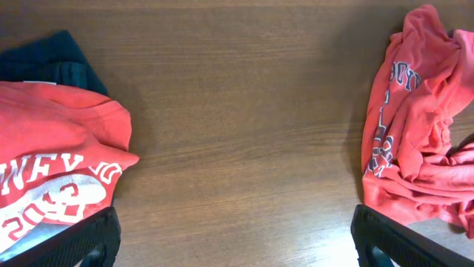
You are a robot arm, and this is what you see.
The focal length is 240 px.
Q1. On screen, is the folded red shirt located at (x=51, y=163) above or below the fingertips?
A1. In the 2D image, the folded red shirt located at (x=51, y=163) is above the fingertips.

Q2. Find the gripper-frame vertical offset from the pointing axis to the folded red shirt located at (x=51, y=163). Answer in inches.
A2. Move the gripper 2.9 inches down.

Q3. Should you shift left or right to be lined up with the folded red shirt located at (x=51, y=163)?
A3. The answer is left.

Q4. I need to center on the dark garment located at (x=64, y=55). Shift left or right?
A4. That's left.

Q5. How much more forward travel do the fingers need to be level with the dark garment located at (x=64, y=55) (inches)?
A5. 11.7 inches more.

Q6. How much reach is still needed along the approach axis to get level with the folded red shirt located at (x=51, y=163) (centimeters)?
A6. 15.2 centimeters in the pointing direction.

